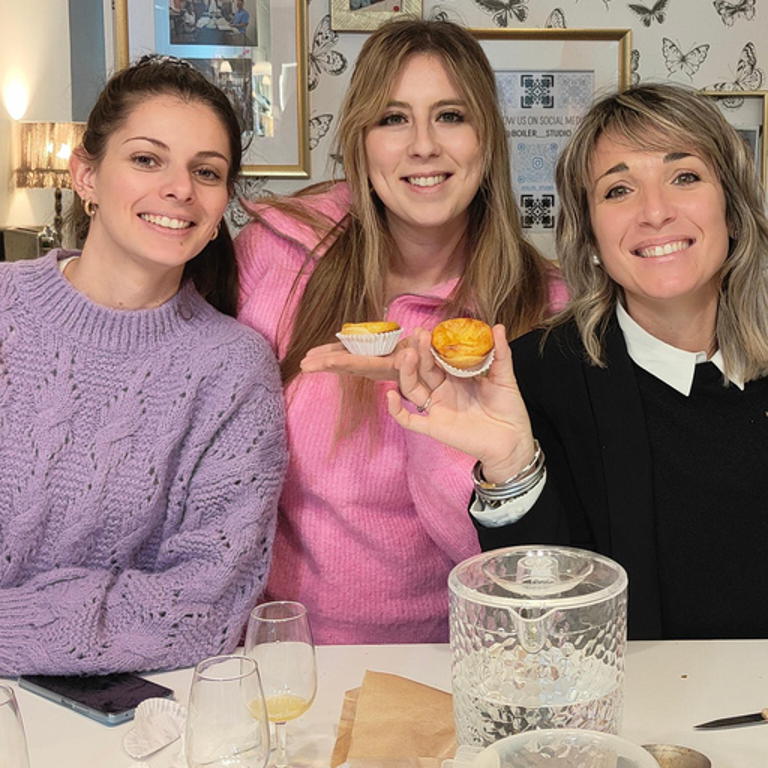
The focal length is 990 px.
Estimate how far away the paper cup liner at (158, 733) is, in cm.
128.4
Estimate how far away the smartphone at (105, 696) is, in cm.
142.1
